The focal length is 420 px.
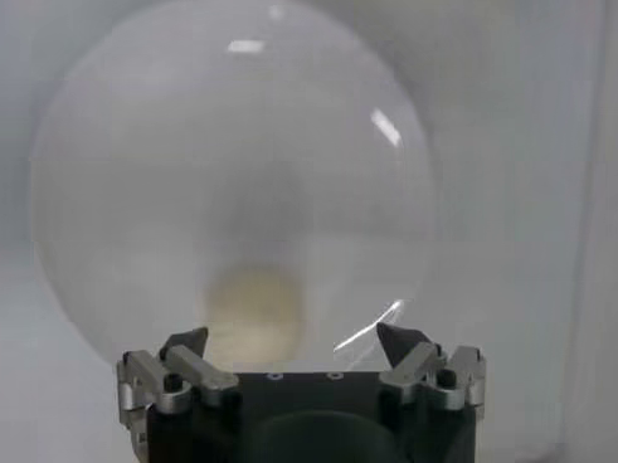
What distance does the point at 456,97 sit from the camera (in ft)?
1.30

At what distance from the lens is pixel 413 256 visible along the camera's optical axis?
38.1 centimetres

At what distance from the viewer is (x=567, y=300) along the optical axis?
18.25 inches

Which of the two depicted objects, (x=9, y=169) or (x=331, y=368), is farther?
(x=331, y=368)

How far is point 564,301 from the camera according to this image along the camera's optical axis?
0.46m

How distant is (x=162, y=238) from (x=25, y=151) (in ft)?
0.37

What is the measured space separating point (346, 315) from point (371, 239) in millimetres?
70

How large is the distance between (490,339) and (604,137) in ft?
0.81

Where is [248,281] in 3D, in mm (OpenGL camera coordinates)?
(-50, -41, -339)

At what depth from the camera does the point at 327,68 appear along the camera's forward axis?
33.9 centimetres

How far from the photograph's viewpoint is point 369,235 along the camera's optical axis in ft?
1.21

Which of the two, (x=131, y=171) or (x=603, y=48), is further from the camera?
(x=603, y=48)

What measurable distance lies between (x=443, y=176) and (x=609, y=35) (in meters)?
0.24

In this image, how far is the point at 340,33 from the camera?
334 millimetres

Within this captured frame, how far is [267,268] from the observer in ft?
1.13

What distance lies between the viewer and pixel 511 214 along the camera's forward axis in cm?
43.0

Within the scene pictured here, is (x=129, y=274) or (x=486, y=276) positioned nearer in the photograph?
(x=129, y=274)

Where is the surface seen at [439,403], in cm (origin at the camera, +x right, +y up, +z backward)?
(4.7, -6.2, -15.2)

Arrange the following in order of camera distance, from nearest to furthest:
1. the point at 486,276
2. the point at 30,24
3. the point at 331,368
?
the point at 30,24, the point at 331,368, the point at 486,276

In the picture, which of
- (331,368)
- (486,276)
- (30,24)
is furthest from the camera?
(486,276)

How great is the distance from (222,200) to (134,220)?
0.226 feet

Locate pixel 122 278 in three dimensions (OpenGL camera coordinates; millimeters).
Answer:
(-141, -36, -302)

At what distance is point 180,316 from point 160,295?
2.4 centimetres
